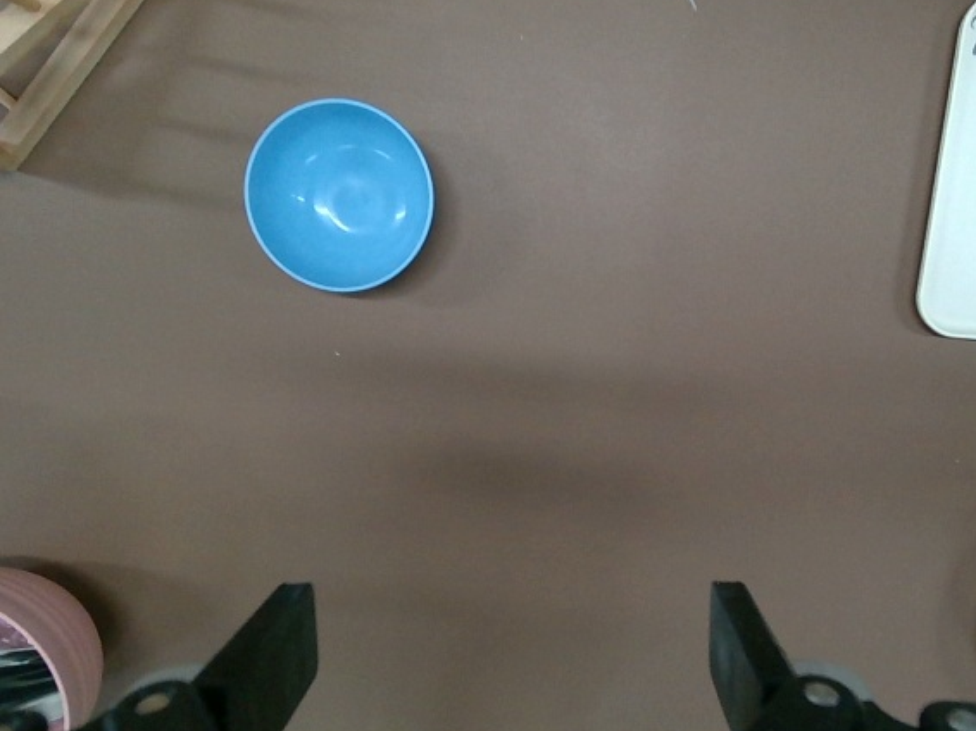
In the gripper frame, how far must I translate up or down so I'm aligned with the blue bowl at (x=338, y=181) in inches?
up: 6.1

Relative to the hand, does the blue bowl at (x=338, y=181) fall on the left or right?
left

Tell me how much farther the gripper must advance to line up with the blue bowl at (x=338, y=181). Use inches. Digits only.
14.0

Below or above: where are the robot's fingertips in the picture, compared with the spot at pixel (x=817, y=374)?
below

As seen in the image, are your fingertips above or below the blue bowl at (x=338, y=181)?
below

